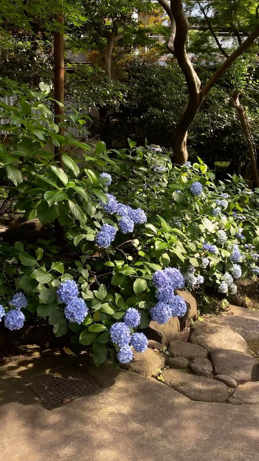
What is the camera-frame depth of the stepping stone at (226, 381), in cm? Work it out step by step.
Opposite edges: (215, 375), (236, 387)
Physical size across the view ≈ 17.4 cm
Apparent size = √((236 - 215)² + (387 - 375)²) = 24 px
Focal length ≈ 380 px
Depth = focal length · physical size / apparent size = 380 · 17.4 / 24 = 275.5 cm
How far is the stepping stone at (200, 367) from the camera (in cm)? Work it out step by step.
Opposite edges: (188, 367), (212, 367)
Physical size across the view ≈ 17.7 cm
Apparent size = 212 - 188 = 24 px
Depth = focal length · physical size / apparent size = 380 · 17.7 / 24 = 280.2 cm
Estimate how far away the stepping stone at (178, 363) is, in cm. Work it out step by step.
Opposite edges: (166, 363), (189, 363)
Physical size across the view ≈ 17.7 cm
Apparent size = 189 - 166 = 23 px
Depth = focal length · physical size / apparent size = 380 · 17.7 / 23 = 292.4 cm
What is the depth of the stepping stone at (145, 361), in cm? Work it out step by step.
Opposite edges: (121, 365), (164, 365)
Physical size across the view ≈ 31.5 cm
Apparent size = 164 - 121 = 43 px
Depth = focal length · physical size / apparent size = 380 · 31.5 / 43 = 278.4 cm
